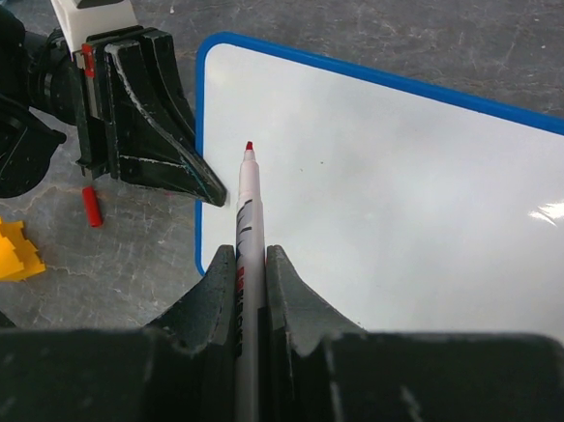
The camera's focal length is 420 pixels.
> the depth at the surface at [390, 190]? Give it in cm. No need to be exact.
25 cm
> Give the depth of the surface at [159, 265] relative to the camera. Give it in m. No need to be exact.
0.40 m
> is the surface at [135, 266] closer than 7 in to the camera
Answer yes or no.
no
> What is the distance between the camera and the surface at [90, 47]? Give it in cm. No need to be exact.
24 cm
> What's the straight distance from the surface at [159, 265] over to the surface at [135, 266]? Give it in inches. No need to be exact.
1 in
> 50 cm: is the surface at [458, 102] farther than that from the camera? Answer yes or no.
no
